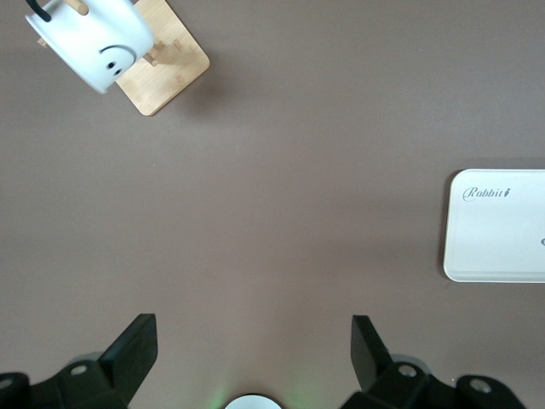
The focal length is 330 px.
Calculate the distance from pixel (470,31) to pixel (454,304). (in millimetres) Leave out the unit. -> 516
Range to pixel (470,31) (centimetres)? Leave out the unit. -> 58.0
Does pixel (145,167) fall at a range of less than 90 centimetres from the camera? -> Yes.
